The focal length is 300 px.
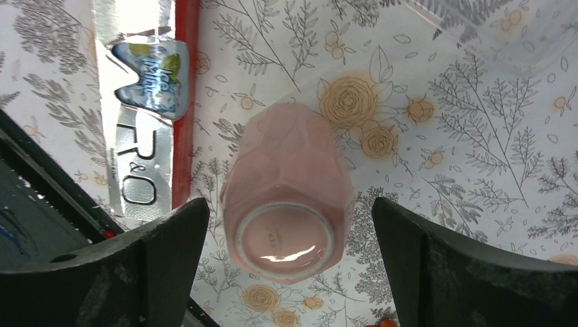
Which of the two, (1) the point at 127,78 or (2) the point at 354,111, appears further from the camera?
(2) the point at 354,111

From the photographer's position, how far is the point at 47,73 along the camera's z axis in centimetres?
21.8

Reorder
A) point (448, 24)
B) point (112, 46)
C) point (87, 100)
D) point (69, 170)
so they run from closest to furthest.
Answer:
1. point (112, 46)
2. point (448, 24)
3. point (87, 100)
4. point (69, 170)

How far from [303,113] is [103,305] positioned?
0.168 metres

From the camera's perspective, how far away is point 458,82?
0.219m

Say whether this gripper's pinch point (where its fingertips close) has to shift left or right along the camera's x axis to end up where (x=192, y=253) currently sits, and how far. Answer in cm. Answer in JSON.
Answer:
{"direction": "left", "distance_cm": 4.2}

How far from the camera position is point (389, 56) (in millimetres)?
212

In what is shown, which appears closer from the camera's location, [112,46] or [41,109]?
[112,46]

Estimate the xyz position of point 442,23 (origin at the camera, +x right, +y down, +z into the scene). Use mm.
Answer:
(105, -99, 202)

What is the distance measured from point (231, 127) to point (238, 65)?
0.048 meters

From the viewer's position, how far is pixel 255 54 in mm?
212

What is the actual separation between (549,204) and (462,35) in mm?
177

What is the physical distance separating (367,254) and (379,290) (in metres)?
0.052

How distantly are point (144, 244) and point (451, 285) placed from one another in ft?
0.284

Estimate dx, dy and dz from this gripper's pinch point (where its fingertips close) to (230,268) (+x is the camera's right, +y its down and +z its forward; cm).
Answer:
(-6.1, 8.3, 14.6)

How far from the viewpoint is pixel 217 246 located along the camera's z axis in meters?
0.285

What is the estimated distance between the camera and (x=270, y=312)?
12.67 inches

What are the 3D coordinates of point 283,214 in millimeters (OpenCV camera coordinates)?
(-4, 21, 133)

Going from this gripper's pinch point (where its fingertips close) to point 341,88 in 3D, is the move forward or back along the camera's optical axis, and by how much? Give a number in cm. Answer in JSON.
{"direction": "forward", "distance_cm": 7.2}

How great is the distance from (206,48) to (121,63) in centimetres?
5.9

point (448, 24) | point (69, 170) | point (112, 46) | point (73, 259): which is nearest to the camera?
point (73, 259)

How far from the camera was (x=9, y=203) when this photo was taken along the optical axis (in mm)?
263

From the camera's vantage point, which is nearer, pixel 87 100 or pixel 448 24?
pixel 448 24

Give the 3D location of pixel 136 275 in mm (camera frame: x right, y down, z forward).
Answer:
(-44, 31, 82)

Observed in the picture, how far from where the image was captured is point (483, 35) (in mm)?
205

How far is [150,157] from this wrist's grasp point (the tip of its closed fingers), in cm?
11.0

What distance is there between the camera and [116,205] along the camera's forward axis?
217 mm
